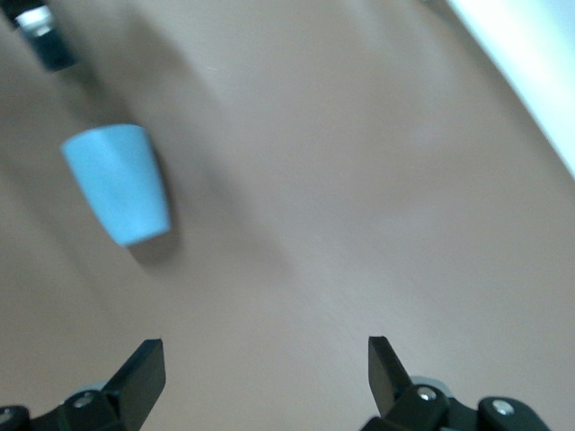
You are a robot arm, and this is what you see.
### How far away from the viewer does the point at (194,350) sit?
15 inches

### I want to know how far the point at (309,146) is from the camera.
16 inches

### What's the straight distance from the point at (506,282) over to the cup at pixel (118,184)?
16 inches

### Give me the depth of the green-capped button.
green-capped button not visible

